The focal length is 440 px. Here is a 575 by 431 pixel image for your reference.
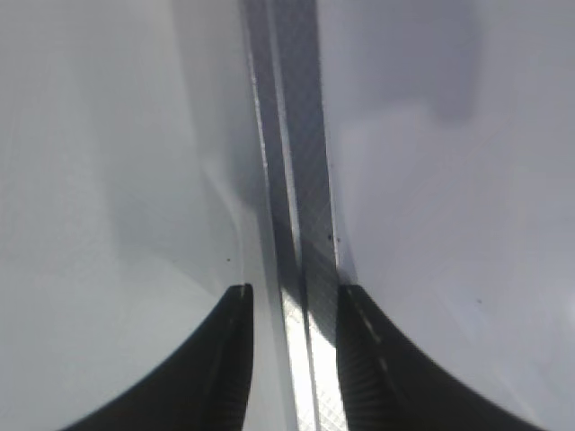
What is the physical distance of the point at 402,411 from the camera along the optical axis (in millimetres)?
66

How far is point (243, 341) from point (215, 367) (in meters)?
0.018

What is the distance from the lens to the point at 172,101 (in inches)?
4.23

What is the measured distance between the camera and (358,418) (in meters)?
0.094

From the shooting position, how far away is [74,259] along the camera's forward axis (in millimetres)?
116

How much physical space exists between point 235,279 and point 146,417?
63mm

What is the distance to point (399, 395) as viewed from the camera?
70 millimetres

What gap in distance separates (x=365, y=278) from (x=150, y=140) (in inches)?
2.65

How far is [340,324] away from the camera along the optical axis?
4.37 inches

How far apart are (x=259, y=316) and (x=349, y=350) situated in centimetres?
3.5

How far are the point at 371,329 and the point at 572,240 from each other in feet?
0.232

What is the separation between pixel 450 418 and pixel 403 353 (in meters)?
0.020

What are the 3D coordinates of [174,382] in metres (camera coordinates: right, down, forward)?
(-0.018, 0.030, 0.072)

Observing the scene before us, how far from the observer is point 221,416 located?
7.3 centimetres

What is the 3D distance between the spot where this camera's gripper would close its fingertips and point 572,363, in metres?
0.087

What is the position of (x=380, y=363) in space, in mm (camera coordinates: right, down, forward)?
(17, 29, 81)

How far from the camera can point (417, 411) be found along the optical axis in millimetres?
66

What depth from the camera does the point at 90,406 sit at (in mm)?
129

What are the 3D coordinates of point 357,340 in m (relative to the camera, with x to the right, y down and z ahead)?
(0.015, 0.030, 0.095)
